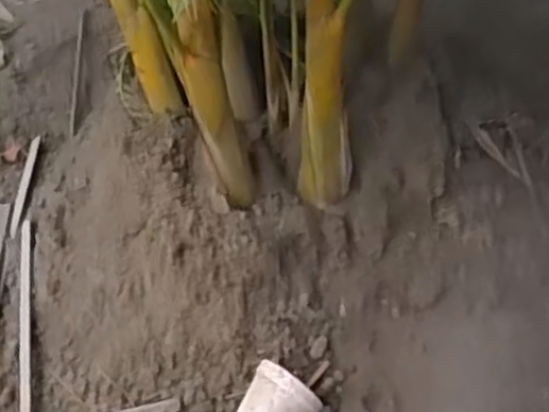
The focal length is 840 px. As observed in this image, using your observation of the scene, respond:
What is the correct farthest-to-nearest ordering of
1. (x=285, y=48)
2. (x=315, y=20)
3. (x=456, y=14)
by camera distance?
1. (x=456, y=14)
2. (x=285, y=48)
3. (x=315, y=20)

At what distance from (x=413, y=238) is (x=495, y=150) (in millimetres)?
165

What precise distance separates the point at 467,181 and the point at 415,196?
7.5cm

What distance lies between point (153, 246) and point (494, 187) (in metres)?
0.430

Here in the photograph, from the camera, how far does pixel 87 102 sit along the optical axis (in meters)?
1.418

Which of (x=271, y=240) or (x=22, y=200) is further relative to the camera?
(x=22, y=200)

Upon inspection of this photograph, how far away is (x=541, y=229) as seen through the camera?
1.082m

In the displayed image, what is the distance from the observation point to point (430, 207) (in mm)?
1025

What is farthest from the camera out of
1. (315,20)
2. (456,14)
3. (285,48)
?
(456,14)

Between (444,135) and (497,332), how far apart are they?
0.245 metres

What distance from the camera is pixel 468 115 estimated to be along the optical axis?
108.5 centimetres

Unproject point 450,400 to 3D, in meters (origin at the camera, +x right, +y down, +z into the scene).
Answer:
(0.189, 0.209, 0.933)

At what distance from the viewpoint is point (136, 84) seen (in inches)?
43.97

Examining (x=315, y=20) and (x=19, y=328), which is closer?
(x=315, y=20)

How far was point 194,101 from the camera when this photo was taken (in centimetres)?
90.2

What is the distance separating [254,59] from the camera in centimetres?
106.2

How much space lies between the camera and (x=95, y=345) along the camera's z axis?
39.62 inches

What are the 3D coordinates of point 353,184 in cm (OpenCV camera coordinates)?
(9.7, -2.7, 104.5)

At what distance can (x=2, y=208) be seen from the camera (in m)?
1.199

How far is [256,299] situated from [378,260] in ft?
0.524

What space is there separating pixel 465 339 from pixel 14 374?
53.9 centimetres

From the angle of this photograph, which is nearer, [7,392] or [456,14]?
[7,392]

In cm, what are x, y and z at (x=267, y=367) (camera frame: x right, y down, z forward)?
(-0.9, 17.2, 91.0)
